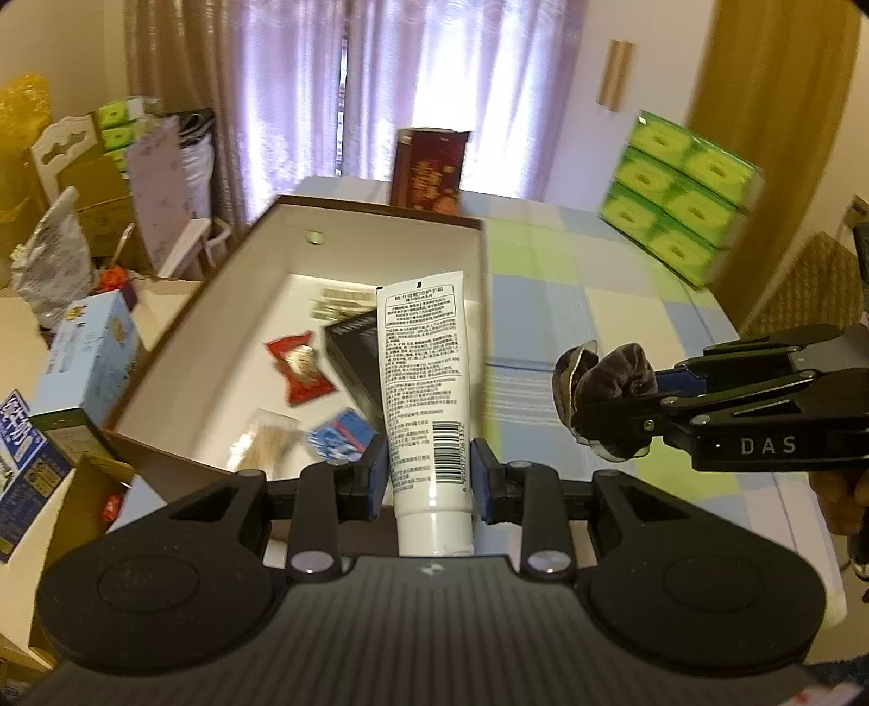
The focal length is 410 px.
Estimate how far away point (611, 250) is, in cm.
65.0
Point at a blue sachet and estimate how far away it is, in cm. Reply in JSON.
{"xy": [342, 437], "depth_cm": 30.9}
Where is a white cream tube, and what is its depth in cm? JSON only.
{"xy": [424, 375], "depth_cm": 15.0}
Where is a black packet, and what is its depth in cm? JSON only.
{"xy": [353, 353], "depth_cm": 35.7}
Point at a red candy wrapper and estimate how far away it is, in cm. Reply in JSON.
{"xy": [299, 367], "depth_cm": 36.2}
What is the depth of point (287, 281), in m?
0.479
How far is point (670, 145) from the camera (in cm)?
55.4
